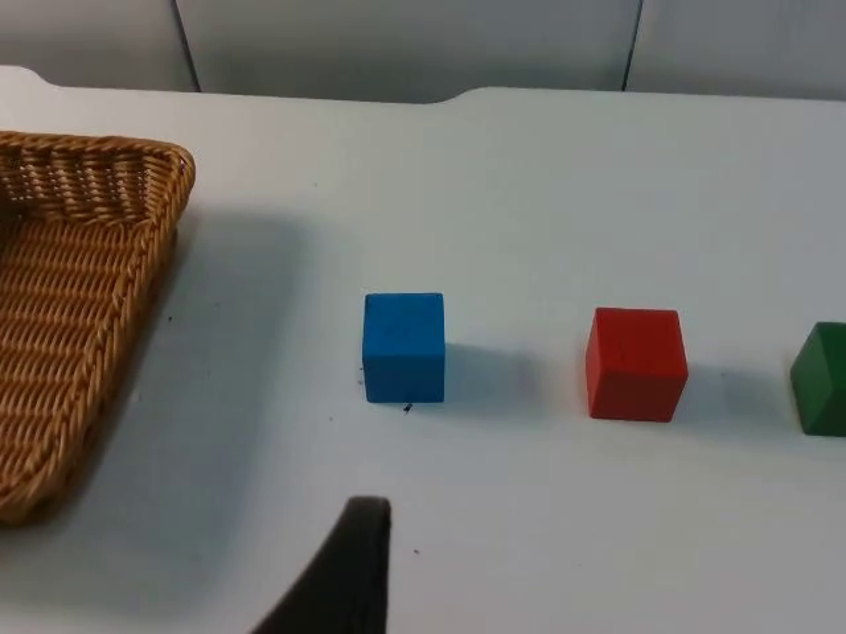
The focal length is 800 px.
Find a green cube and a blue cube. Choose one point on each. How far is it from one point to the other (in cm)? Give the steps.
Green cube: at (821, 379), depth ≈ 46.5 cm
Blue cube: at (403, 346), depth ≈ 46.9 cm
Difference in the image plane ≈ 24.0 cm
Depth difference = 46.9 - 46.5 = 0.4 cm
Total distance = √(difference in the image plane² + depth difference²) = √(24.0² + 0.4²) = 24.0 cm
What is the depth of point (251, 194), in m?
0.633
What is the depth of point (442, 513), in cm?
45.8
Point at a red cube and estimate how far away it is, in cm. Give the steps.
Location: (636, 363)
Edge pixels: (635, 420), (638, 309)
Apparent size = √((638 - 635)² + (420 - 309)²) = 111 px
Actual size ≈ 6.7 cm
Distance = focal length × actual size / apparent size = 800 × 6.7 / 111 = 48.3 cm
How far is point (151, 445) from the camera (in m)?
0.490
